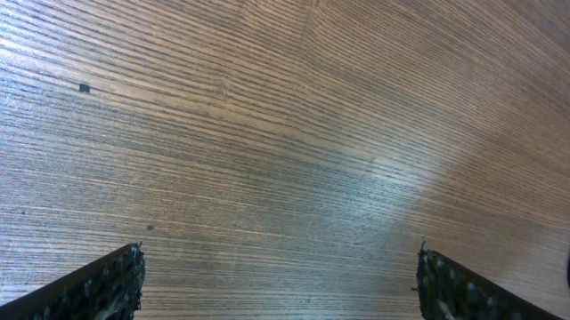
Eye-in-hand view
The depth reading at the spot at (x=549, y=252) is 285 millimetres.
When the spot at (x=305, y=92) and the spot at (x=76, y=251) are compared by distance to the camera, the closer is the spot at (x=76, y=251).
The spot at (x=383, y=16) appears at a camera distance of 177 millimetres.
